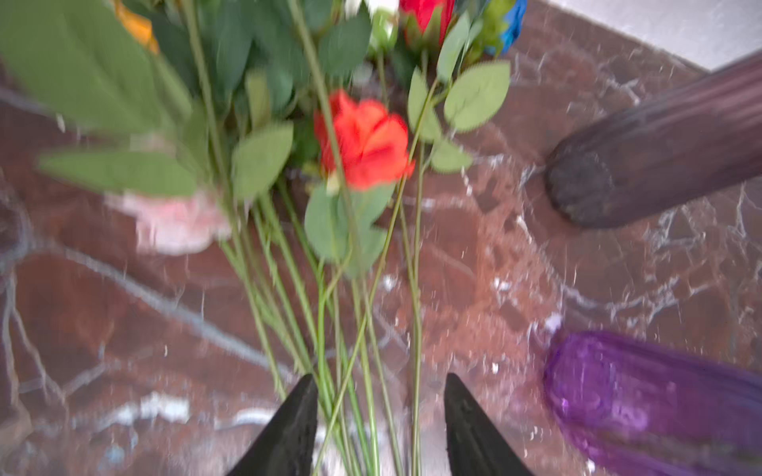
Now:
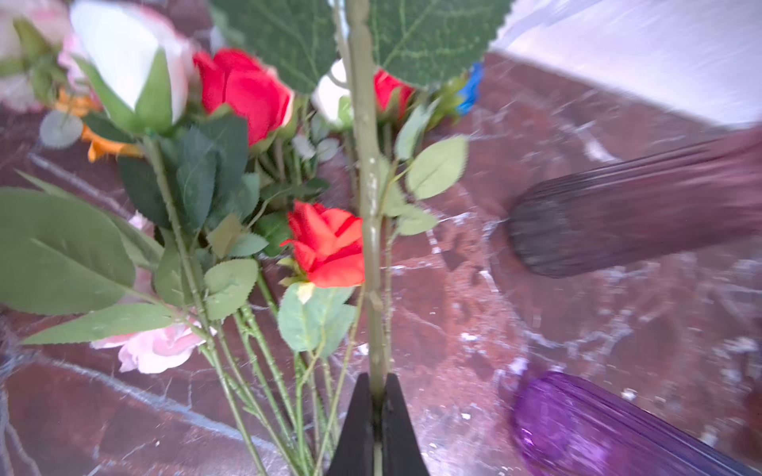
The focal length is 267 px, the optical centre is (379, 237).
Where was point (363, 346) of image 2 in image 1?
[388, 279]
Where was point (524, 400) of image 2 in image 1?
[559, 358]
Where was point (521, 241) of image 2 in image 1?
[560, 189]
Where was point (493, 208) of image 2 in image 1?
[531, 155]
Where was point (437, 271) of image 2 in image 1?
[469, 213]
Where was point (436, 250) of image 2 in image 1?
[469, 191]
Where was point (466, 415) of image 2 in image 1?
[495, 366]
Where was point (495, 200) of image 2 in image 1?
[533, 147]
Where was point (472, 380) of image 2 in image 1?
[503, 330]
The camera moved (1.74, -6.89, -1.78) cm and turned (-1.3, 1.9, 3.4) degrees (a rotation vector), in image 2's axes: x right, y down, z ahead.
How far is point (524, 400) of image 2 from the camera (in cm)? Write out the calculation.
Same point in image 1: (559, 358)
Lens distortion: small, but non-square pixels can throw off triangulation
Estimated depth ≈ 27.6 cm
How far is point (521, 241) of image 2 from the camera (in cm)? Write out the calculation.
Same point in image 1: (560, 189)
Lens distortion: small
Without the rotation = (560, 189) rotated by (1.3, -1.9, -3.4) degrees = (545, 174)
Disparity in y = 174 - 241 = -67 px
Pixels from centre = 174 - 237 = -63 px
Depth = (focal length × move down - pixels from centre × move ahead) / disparity = (267 × (-6.89) - (-63) × (-1.78)) / (-67) = (-1839.63 - 112.14) / (-67) = -1951.77 / (-67) = 29.1 cm
